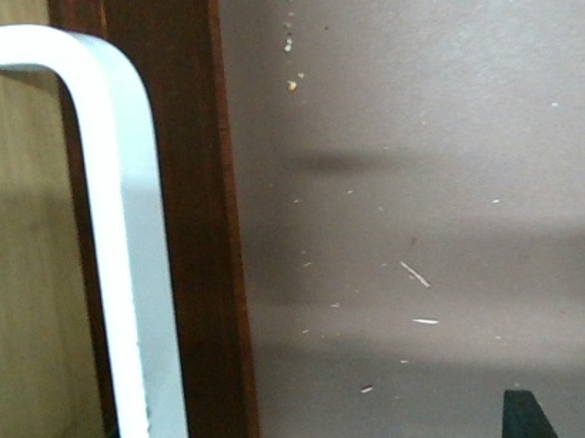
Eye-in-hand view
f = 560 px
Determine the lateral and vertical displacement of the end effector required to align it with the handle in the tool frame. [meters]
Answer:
left by 0.045 meters, then up by 0.092 meters
